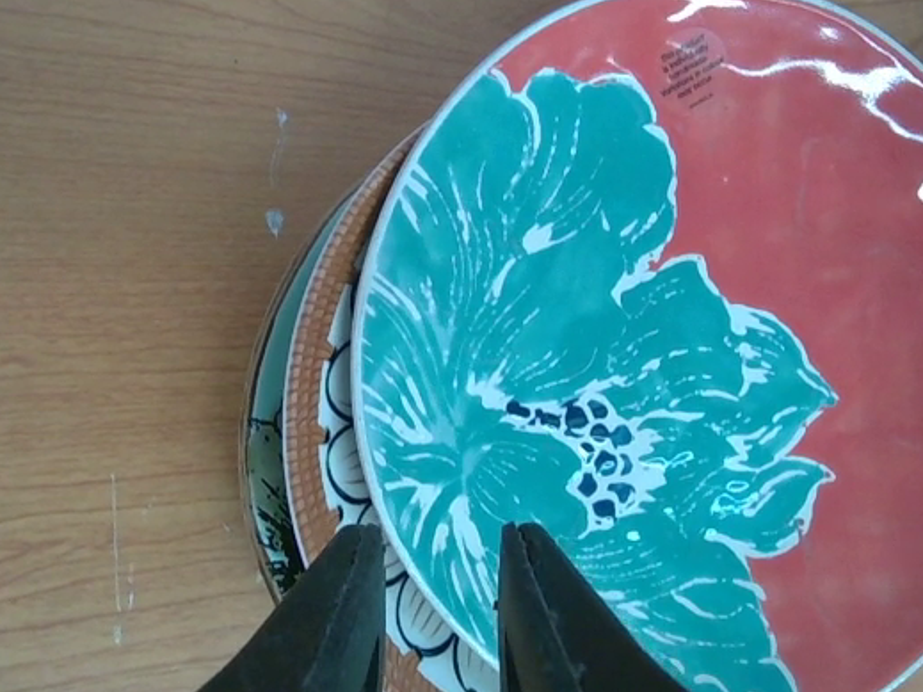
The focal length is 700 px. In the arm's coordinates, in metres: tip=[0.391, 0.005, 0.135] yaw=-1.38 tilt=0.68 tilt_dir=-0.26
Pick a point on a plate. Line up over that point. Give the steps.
Plate: at (682, 289)
Spot straight below the gripper: (330, 508)
Error right in the image ~ 0.106 m
Error up in the image ~ 0.061 m
Image right, in the arm's axes = (cos(yaw), sin(yaw)) = (cos(-1.38), sin(-1.38)) = (0.190, -0.982)
Image up, in the arm's axes = (-sin(yaw), cos(yaw)) = (0.982, 0.190)
Move = error right * image right + error up * image up = 0.106 * (0.190, -0.982) + 0.061 * (0.982, 0.190) = (0.080, -0.093) m
Target = tip + move = (0.391, 0.005) + (0.080, -0.093) = (0.471, -0.088) m
Length of the move = sqrt(0.080**2 + (-0.093)**2) = 0.123 m
Already lined up (within 0.02 m)? 0.123 >= 0.02, so no
